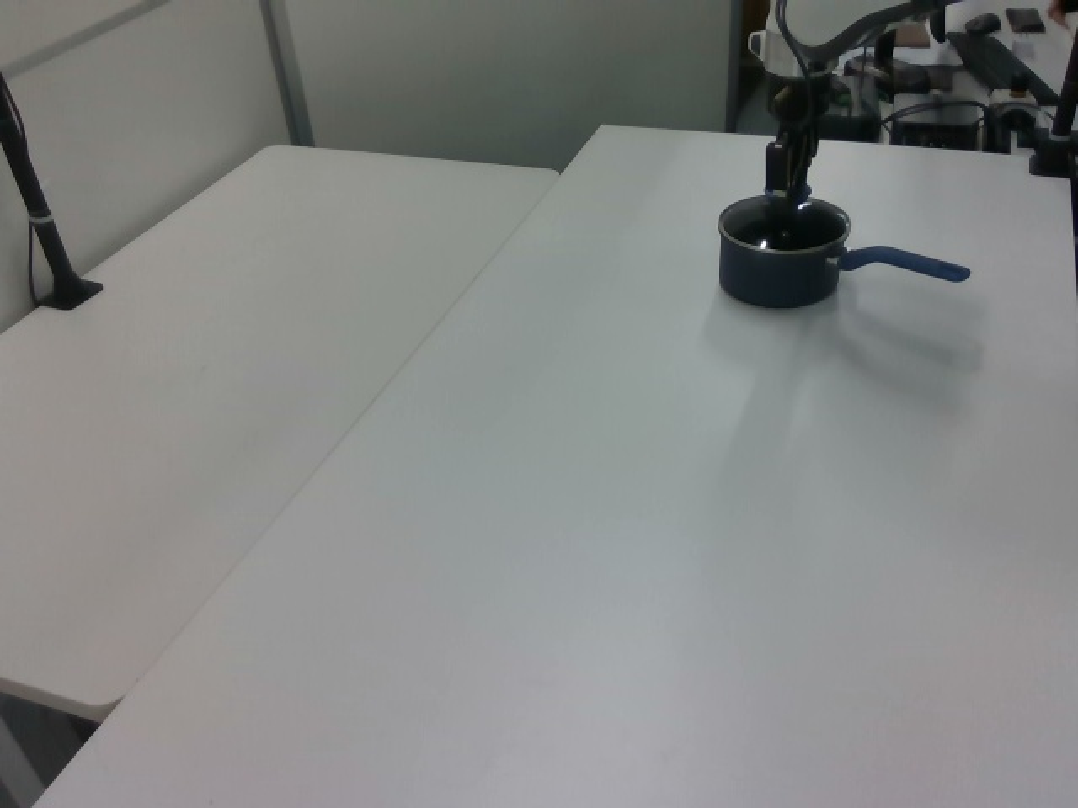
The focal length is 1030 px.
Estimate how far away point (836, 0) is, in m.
1.04
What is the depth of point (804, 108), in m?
1.24
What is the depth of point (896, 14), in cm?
101.5
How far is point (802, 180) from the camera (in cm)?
135.7
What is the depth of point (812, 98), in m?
1.23
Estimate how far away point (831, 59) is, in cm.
108.9
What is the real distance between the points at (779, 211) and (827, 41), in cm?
28.7
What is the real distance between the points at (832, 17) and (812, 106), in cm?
19.7
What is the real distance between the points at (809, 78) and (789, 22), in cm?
15.6
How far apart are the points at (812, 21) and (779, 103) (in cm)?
19.0
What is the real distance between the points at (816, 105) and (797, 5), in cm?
19.3
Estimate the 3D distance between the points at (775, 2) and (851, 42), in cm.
16.0
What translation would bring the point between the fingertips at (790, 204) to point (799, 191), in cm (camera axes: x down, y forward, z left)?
-2.1, 1.4, -1.5
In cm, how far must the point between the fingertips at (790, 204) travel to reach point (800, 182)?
3.4
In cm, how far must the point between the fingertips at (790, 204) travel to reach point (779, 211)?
4.0
